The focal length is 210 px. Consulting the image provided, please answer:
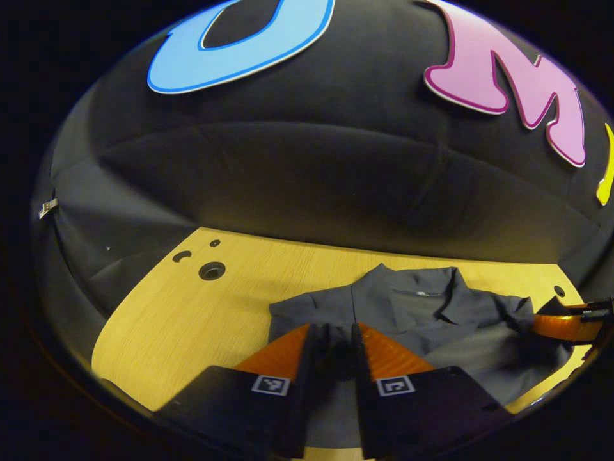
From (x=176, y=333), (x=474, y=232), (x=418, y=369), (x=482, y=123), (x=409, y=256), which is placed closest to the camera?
(x=418, y=369)

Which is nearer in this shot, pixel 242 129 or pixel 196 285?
pixel 242 129

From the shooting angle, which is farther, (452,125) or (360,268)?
(360,268)

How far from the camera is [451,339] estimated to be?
19.5 cm

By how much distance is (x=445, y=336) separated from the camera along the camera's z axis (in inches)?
7.94

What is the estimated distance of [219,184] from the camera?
321 mm

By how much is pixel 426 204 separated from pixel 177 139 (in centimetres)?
41.8

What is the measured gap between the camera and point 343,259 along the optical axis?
358 millimetres

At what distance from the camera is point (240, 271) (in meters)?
0.34

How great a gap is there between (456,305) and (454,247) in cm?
13.0

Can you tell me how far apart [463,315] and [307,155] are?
0.36m

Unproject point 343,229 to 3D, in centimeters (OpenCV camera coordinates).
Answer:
(6.1, -0.2, 34.5)

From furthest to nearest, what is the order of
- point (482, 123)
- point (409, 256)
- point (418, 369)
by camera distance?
point (409, 256)
point (482, 123)
point (418, 369)

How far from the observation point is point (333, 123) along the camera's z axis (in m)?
0.21

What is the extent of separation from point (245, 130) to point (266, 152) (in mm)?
48

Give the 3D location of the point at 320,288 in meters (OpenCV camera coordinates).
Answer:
(0.019, 0.101, 0.302)

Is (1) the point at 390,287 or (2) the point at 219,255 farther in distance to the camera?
(2) the point at 219,255

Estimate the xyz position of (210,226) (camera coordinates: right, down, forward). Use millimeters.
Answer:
(-218, -10, 428)

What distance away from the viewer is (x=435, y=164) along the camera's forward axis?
8.55 inches

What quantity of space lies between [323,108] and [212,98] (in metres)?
0.16

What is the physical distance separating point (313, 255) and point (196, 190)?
0.26m

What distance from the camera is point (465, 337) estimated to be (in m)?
0.19

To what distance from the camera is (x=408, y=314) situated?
0.805 feet
